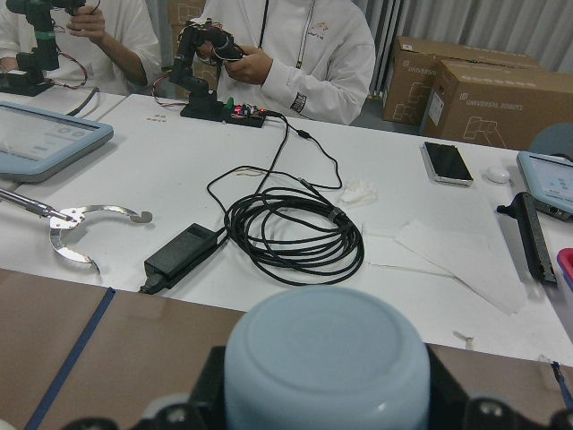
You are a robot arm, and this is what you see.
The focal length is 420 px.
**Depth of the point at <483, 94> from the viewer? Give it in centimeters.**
230cm

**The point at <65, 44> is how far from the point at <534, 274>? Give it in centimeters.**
135cm

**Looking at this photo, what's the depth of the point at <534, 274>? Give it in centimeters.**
64cm

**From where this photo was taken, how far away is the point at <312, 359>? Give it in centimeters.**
11cm

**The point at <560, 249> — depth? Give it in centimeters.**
69cm

